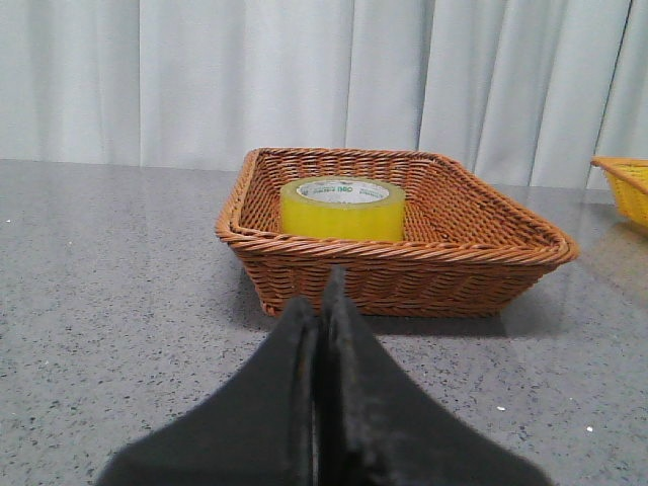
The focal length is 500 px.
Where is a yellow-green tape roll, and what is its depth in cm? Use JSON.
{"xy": [329, 207], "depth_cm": 38.9}
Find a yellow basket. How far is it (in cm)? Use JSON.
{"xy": [626, 174], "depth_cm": 57.8}
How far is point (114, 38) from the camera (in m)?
0.71
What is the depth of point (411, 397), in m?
0.08
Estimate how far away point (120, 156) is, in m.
0.77
